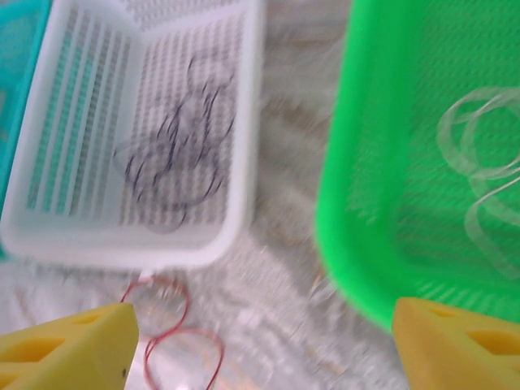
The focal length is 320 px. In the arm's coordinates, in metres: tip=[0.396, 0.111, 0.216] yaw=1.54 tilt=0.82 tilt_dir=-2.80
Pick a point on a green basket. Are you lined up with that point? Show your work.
Green basket: at (394, 205)
Going straight down, the gripper lands at: (351, 301)
Offset right in the image ≈ 0.045 m
Offset up in the image ≈ 0.076 m
Image right, in the arm's axes = (cos(yaw), sin(yaw)) = (cos(1.54), sin(1.54)) = (0.031, 1.000)
Image up, in the arm's axes = (-sin(yaw), cos(yaw)) = (-1.000, 0.031)
Move = offset right × image right + offset up × image up = 0.045 × (0.031, 1.000) + 0.076 × (-1.000, 0.031) = (-0.075, 0.047) m
Goal = tip + move = (0.396, 0.111) + (-0.075, 0.047) = (0.321, 0.158) m
Length of the move = √((-0.075)² + 0.047²) = 0.089 m
Lined up (within 0.02 m)? 0.089 ≥ 0.02, so no
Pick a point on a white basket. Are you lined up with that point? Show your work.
White basket: at (134, 166)
Going straight down, the gripper lands at: (351, 301)
Offset right in the image ≈ -0.244 m
Offset up in the image ≈ 0.162 m
Image right, in the arm's axes = (cos(yaw), sin(yaw)) = (cos(1.54), sin(1.54)) = (0.031, 1.000)
Image up, in the arm's axes = (-sin(yaw), cos(yaw)) = (-1.000, 0.031)
Move = offset right × image right + offset up × image up = -0.244 × (0.031, 1.000) + 0.162 × (-1.000, 0.031) = (-0.170, -0.239) m
Goal = tip + move = (0.396, 0.111) + (-0.170, -0.239) = (0.226, -0.128) m
Length of the move = √((-0.170)² + (-0.239)²) = 0.293 m
Lined up (within 0.02 m)? 0.293 ≥ 0.02, so no
